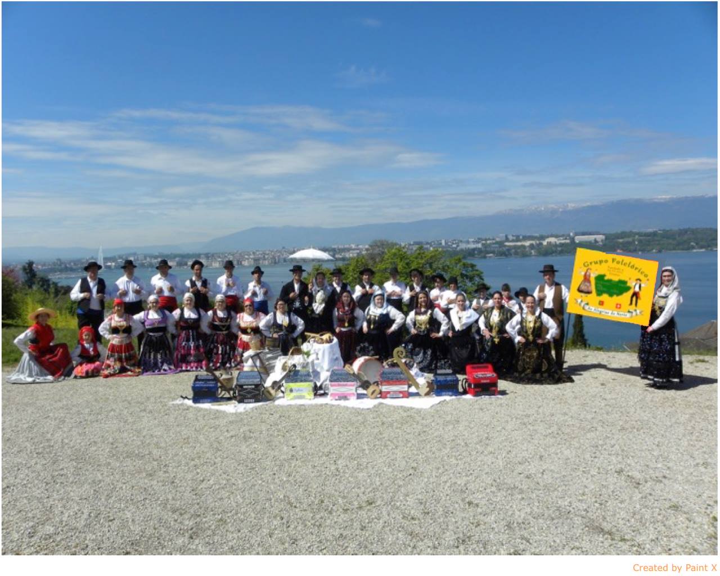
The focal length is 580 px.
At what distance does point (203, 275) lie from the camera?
9984 millimetres

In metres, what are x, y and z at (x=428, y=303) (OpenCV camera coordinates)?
(1.05, 0.24, 8.97)

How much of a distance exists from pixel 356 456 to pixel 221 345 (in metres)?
4.55

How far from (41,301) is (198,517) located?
13957mm

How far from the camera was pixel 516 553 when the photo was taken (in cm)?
368

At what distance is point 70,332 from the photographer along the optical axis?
12.6 metres

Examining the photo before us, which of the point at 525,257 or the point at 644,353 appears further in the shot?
the point at 525,257

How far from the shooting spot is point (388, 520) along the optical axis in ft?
13.4

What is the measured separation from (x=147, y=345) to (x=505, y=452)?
6.14 meters

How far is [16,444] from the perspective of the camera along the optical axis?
5.91m

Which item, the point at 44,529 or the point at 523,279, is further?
the point at 523,279

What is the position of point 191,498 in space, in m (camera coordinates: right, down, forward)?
(-1.30, 1.62, 4.50)

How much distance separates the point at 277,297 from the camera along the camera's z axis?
31.9ft

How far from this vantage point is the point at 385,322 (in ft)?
29.7

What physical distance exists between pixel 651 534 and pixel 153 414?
17.4ft

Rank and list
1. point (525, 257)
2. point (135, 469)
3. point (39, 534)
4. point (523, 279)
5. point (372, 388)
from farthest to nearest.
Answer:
point (523, 279)
point (525, 257)
point (372, 388)
point (135, 469)
point (39, 534)

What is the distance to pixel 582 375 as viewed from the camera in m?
8.66

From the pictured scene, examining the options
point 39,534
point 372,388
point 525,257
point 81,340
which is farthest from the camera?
point 525,257

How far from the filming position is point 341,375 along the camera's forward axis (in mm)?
7512

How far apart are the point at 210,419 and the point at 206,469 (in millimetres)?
1571

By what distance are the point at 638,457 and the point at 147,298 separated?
751 cm

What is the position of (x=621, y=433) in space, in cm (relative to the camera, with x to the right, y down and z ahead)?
(263, 146, 587)

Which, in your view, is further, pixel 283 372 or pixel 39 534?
pixel 283 372
